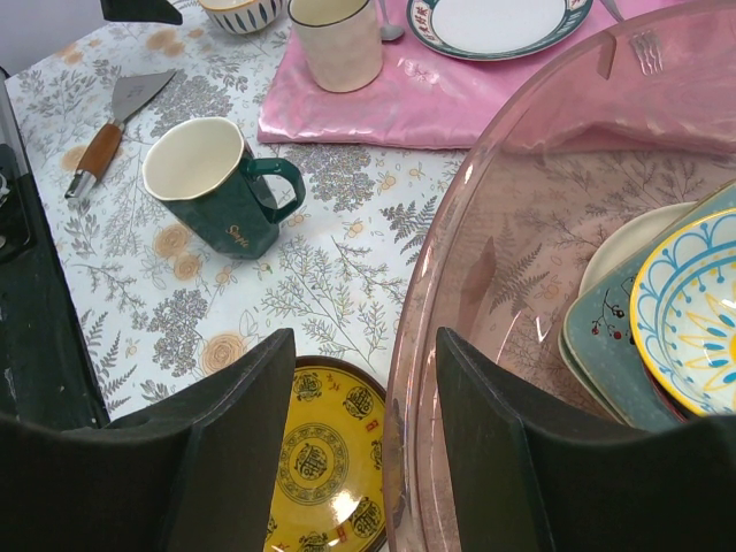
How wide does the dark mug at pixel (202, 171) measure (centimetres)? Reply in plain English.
The dark mug at pixel (202, 171) is roughly 7.7 cm across.
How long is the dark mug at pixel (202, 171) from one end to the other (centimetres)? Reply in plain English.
Physically, the dark mug at pixel (202, 171) is about 11.4 cm in length.
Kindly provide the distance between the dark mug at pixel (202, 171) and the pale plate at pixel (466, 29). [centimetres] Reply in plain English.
The straight-line distance between the dark mug at pixel (202, 171) and the pale plate at pixel (466, 29) is 34.2 cm.
